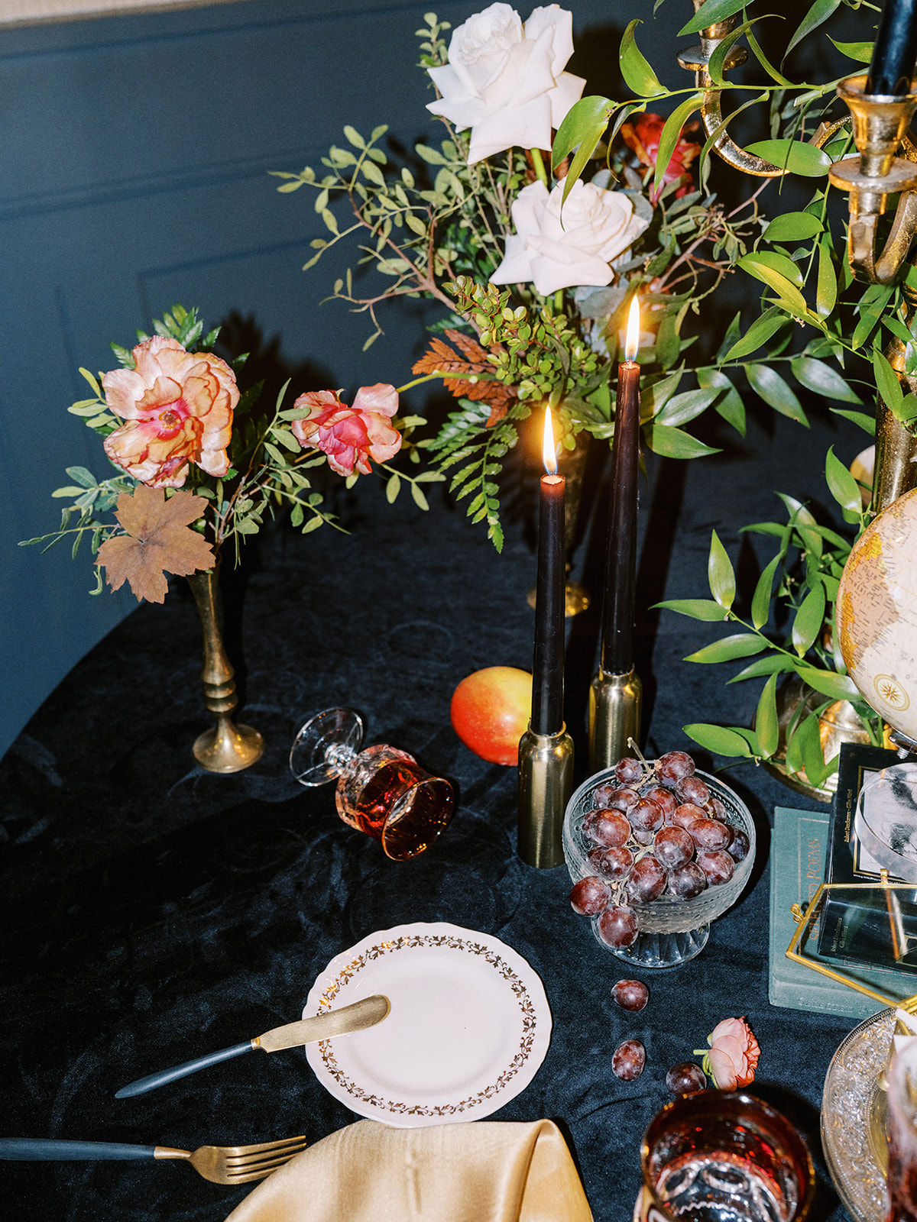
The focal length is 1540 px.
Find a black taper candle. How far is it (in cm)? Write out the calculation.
Location: (550, 604)
Opposite edges: (548, 421), (548, 733)
Span in the image = 733 - 421 = 312 px
True span ~ 21.4 cm
Distance from the camera = focal length * true span / span in the image = 1540 * 21.4 / 312 = 105.6 cm
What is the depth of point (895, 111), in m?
0.890
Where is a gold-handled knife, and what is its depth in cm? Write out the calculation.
Location: (277, 1040)
Opposite edges: (115, 1094), (389, 1006)
Span in the image = sqrt((389 - 115)**2 + (1094 - 1006)**2) = 288 px
True span ~ 19.3 cm
Distance from the camera = focal length * true span / span in the image = 1540 * 19.3 / 288 = 103.2 cm
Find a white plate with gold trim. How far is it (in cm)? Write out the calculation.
Location: (432, 1026)
Opposite edges: (307, 1048), (549, 1011)
Span in the image = sqrt((549 - 307)**2 + (1048 - 1011)**2) = 245 px
True span ~ 16.6 cm
Distance from the camera = focal length * true span / span in the image = 1540 * 16.6 / 245 = 104.3 cm
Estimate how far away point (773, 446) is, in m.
1.728
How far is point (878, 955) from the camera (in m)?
1.029
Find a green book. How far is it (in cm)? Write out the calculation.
Location: (800, 890)
Opposite edges: (776, 806), (839, 1012)
Span in the image = sqrt((839 - 776)**2 + (1012 - 806)**2) = 215 px
True span ~ 15.4 cm
Distance from the camera = focal length * true span / span in the image = 1540 * 15.4 / 215 = 110.3 cm
